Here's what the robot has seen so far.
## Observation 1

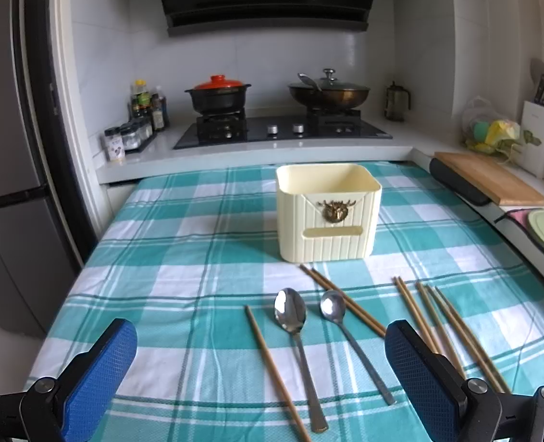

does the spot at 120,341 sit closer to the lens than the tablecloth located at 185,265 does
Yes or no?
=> Yes.
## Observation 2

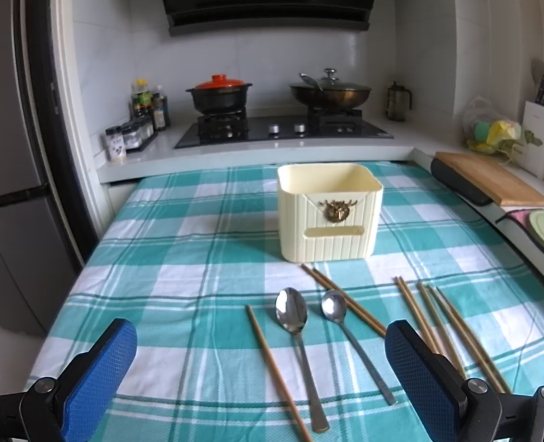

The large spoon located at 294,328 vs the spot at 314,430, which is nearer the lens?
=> spot at 314,430
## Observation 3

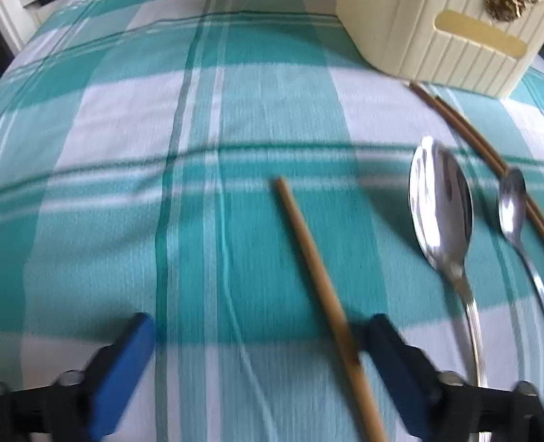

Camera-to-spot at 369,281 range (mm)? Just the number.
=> 124
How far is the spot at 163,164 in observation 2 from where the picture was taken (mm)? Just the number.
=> 846
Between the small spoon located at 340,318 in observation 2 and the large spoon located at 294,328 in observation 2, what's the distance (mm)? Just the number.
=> 64
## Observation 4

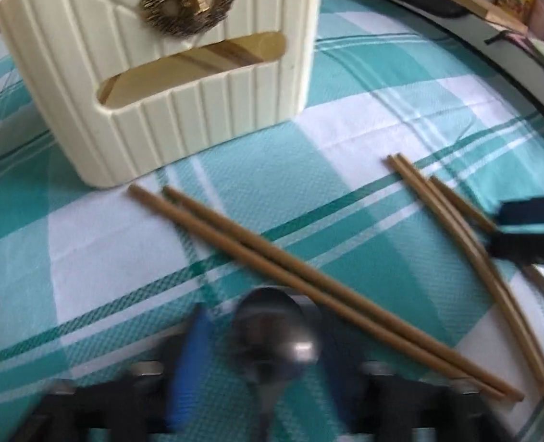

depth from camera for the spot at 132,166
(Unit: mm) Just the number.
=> 151
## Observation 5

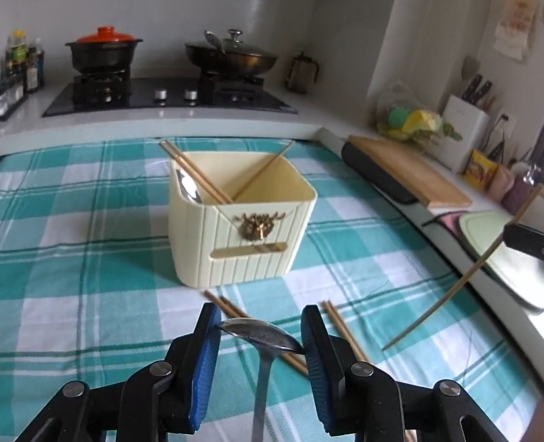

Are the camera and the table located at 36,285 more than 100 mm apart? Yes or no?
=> Yes.
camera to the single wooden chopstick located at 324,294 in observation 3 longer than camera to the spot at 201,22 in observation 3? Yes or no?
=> No.
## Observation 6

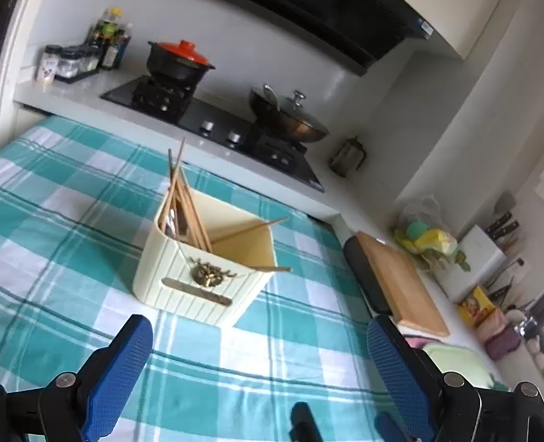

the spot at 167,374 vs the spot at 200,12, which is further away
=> spot at 200,12
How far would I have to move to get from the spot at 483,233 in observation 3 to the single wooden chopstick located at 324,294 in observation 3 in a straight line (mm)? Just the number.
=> 101
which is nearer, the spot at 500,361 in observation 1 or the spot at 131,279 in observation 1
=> spot at 500,361 in observation 1
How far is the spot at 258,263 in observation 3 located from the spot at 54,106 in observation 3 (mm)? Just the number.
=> 198
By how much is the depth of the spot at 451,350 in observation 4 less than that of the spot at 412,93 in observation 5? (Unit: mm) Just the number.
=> 826
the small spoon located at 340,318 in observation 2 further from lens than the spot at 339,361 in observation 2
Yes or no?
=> Yes.
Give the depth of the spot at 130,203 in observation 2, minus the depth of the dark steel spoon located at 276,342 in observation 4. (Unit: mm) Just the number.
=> 623
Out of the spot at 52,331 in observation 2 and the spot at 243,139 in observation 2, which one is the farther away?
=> spot at 243,139 in observation 2
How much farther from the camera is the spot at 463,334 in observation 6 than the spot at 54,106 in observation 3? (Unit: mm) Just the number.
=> 545
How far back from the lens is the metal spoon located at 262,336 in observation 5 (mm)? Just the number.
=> 104
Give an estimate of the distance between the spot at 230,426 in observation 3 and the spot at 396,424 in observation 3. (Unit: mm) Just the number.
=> 70
